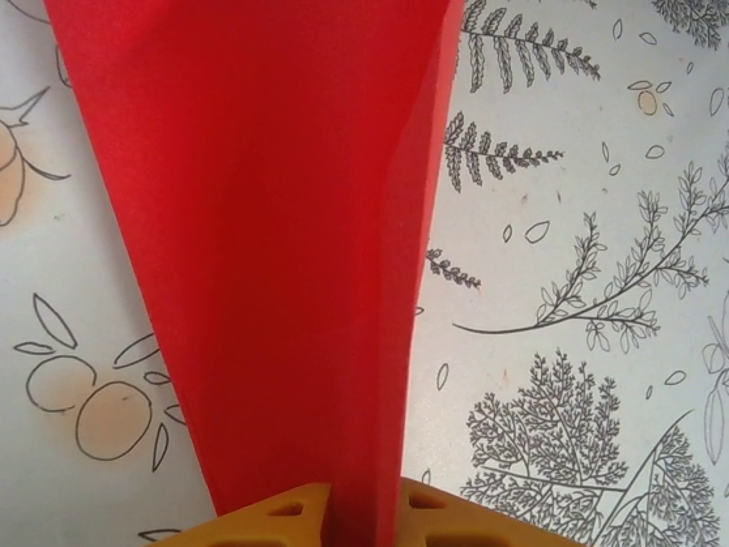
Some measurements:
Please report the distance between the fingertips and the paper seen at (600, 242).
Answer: 3.6 in.
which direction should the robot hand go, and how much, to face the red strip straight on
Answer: 0.6 in left, 2.4 in up.
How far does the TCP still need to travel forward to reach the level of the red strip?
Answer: 1.0 in.
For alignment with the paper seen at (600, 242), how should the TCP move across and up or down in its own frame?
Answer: 2.5 in right, 1.3 in up.
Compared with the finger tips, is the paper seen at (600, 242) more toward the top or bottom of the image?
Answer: Top.
